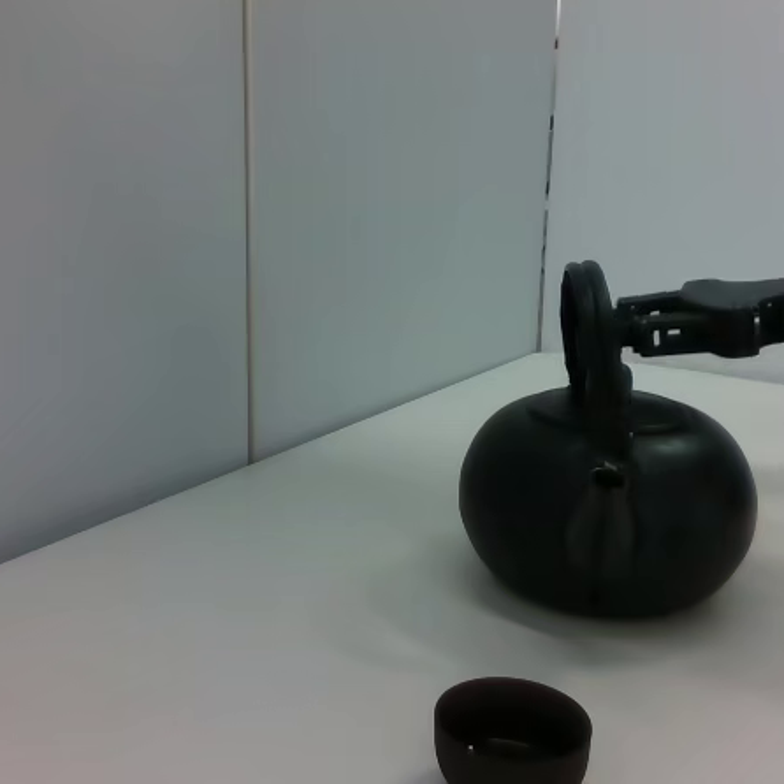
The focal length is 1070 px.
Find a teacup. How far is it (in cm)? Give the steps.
Pixel: (514, 733)
Opposite edges: (435, 730), (591, 730)
Apparent size = 591 − 435 = 156 px
Actual size ≈ 5.1 cm
Distance = focal length × actual size ÷ apparent size = 1070 × 5.1 ÷ 156 = 35.0 cm
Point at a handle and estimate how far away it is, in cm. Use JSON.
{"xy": [584, 329], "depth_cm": 46.2}
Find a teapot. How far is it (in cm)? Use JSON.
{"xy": [610, 503], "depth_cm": 44.4}
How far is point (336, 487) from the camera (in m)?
0.649
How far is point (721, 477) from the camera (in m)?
0.465
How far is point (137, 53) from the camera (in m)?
0.570
